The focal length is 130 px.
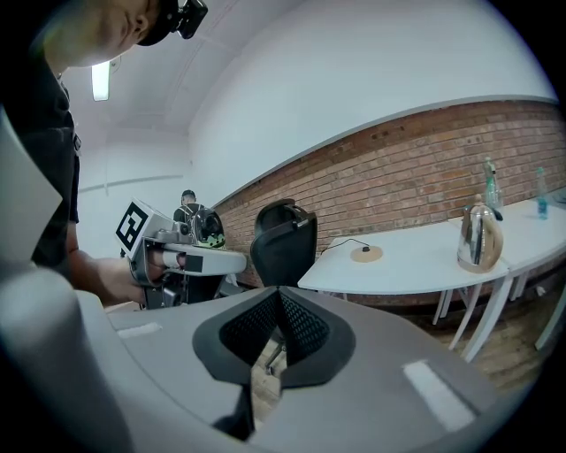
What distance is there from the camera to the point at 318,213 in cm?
107.3

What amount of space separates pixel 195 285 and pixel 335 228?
101.1 cm

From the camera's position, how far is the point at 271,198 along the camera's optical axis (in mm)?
1345

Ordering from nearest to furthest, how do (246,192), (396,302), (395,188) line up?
(395,188) → (396,302) → (246,192)

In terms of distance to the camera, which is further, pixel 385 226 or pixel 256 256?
pixel 385 226

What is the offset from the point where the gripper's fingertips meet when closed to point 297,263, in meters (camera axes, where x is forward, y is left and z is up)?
(0.586, -0.095, -0.173)

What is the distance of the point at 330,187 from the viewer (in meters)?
0.969

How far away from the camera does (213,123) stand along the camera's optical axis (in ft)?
4.915

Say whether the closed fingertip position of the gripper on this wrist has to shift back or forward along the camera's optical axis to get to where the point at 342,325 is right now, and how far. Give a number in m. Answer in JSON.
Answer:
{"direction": "back", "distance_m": 0.057}

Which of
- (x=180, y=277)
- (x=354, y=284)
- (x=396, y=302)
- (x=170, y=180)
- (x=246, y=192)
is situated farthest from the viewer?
(x=170, y=180)

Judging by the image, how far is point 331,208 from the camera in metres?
1.001

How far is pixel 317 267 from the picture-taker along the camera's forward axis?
0.648 metres

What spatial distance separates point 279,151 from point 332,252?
844mm

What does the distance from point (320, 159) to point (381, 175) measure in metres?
0.454

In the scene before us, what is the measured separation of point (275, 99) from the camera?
35.45 inches

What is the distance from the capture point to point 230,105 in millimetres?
1235

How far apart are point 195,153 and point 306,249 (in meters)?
2.428

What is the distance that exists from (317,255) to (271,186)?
0.790 meters

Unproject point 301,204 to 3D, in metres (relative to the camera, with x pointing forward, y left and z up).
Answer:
(1.157, -0.175, 0.138)

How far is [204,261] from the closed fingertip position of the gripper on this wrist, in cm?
9.1

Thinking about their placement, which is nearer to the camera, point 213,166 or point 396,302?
point 396,302

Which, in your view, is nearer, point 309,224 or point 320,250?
point 309,224

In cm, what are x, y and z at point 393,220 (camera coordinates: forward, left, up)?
(74.0, -74.9, -0.1)

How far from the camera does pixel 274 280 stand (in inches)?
21.83

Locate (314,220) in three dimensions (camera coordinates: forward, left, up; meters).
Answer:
(0.820, -0.207, 0.000)

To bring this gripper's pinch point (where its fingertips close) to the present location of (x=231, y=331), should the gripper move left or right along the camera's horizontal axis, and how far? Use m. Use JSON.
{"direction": "left", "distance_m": 0.019}

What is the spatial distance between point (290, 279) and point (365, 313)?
0.640 metres
